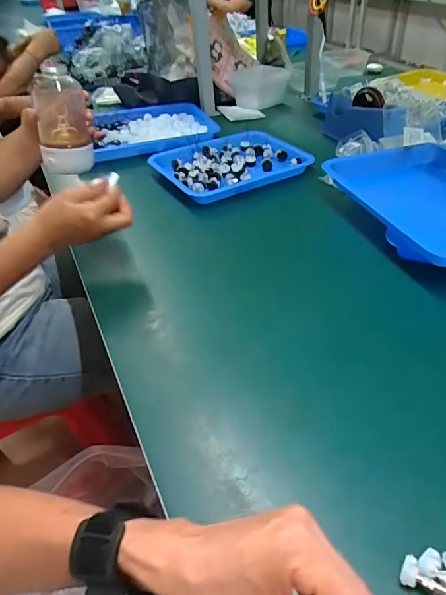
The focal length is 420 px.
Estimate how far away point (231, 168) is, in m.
0.851
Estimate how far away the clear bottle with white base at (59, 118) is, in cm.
66.8
